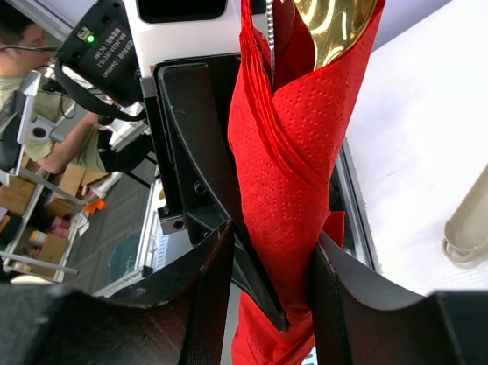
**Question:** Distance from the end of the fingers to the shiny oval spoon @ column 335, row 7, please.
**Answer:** 9 cm

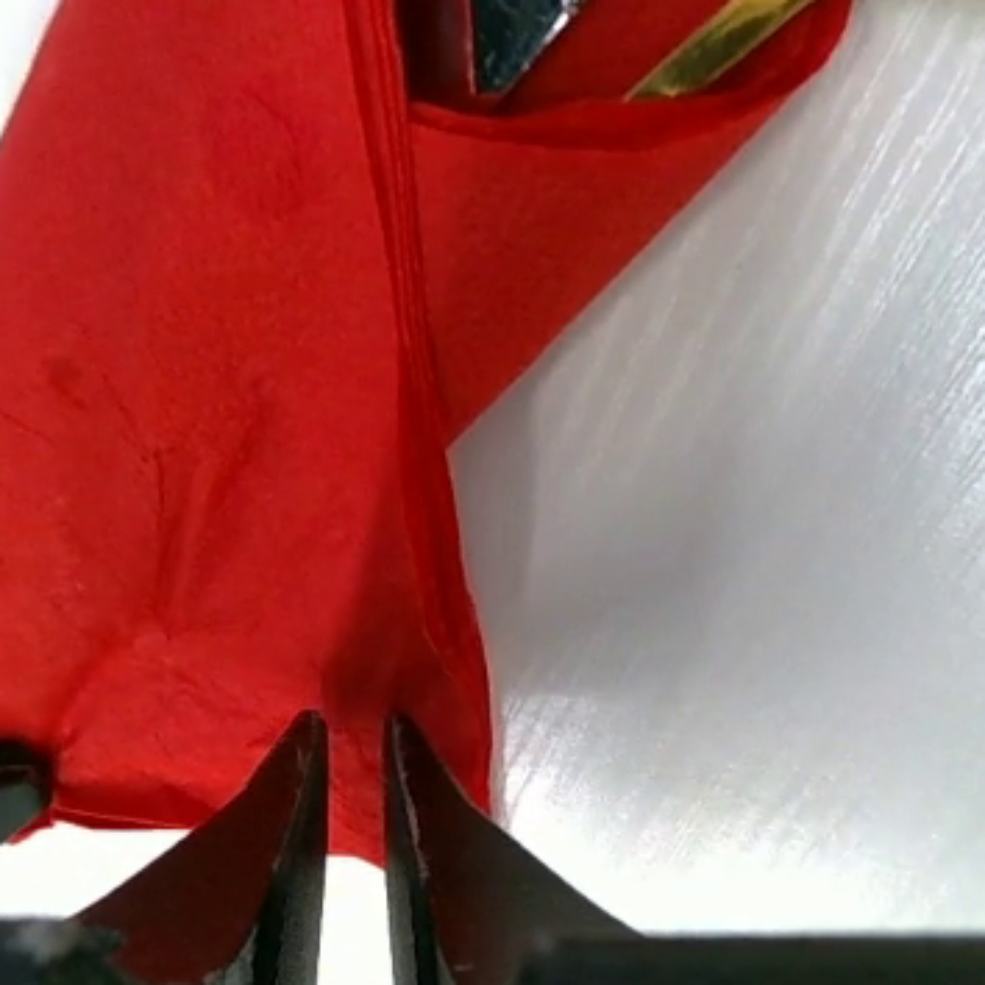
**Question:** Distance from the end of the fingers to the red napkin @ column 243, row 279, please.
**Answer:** 6 cm

